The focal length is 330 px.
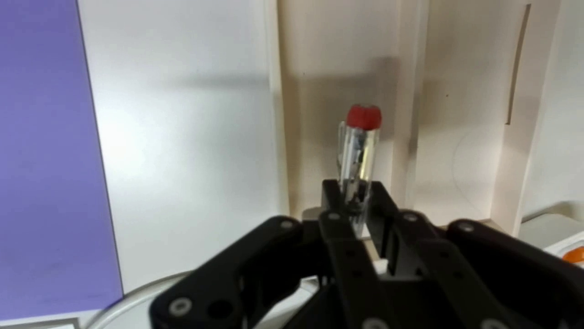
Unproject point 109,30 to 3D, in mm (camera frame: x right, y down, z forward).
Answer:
(-101, -74, 184)

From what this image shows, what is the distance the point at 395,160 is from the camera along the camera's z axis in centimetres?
24.2

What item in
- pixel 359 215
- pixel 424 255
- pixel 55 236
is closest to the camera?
pixel 424 255

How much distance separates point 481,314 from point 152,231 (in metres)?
0.203

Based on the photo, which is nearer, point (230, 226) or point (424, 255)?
point (424, 255)

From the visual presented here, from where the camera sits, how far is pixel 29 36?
17.7 centimetres

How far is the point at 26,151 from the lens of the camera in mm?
193

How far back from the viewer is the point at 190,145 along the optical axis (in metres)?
0.212

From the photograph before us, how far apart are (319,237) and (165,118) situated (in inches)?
5.18

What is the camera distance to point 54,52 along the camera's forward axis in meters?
0.181

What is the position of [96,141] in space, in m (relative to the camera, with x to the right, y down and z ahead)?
(-0.118, -0.014, 0.199)

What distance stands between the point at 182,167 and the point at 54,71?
0.282ft

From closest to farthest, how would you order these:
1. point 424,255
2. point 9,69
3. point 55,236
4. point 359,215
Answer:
1. point 424,255
2. point 359,215
3. point 9,69
4. point 55,236

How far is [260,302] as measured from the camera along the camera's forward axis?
0.338 feet

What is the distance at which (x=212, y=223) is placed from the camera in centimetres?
23.1

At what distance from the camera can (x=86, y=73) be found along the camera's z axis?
0.187 meters

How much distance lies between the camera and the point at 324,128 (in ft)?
0.733

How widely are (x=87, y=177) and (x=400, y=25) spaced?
0.709 feet

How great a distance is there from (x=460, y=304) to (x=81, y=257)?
0.229 meters

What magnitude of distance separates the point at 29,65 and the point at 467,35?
266 mm

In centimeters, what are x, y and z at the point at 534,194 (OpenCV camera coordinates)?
(20.5, 2.5, 28.7)

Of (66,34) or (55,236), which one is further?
(55,236)

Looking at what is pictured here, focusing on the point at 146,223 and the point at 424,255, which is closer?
the point at 424,255
